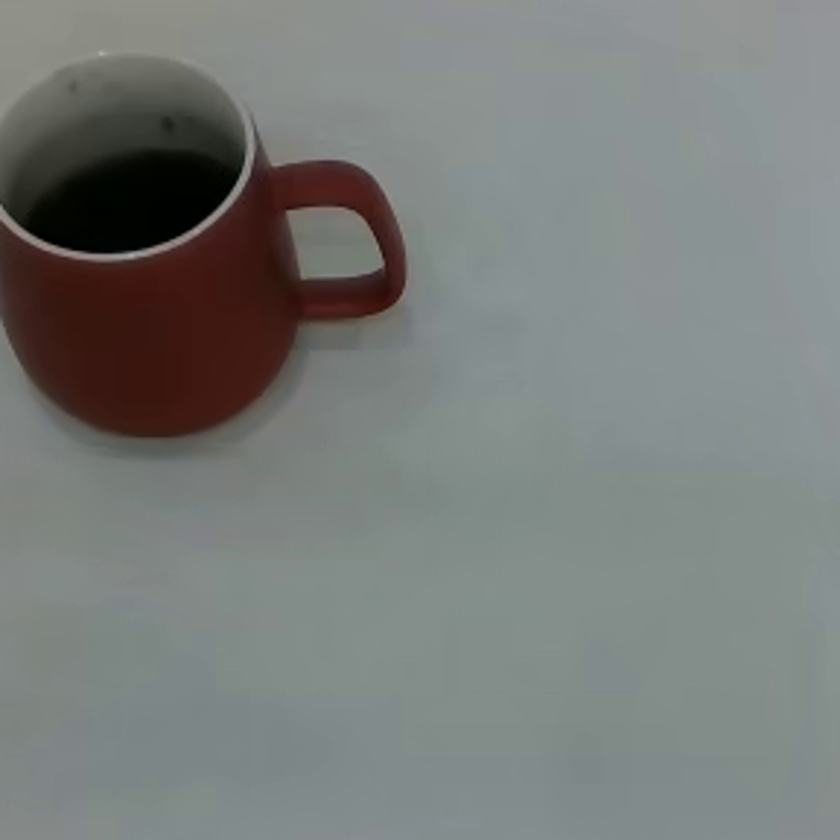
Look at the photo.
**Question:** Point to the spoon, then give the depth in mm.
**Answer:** I can't find the spoon in this picture.

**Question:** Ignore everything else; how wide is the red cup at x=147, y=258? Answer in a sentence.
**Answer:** Width-wise, the red cup at x=147, y=258 comes in at 97 mm.

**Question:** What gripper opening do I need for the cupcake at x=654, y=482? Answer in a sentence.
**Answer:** No cupcake in view, so I can't say.

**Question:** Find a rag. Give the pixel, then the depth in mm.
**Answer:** There isn't a rag in this view.

